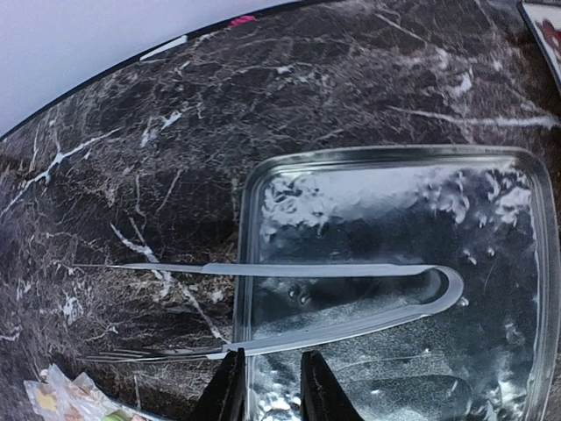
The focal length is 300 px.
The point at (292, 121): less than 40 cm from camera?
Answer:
Yes.
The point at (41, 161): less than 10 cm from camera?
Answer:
No.
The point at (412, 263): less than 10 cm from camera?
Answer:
No.
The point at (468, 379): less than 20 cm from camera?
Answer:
Yes.
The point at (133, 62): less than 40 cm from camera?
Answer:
Yes.
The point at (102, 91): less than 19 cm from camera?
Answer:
No.
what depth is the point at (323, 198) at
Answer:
About 17.3 cm.
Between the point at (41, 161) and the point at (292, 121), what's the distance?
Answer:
About 30.2 cm.
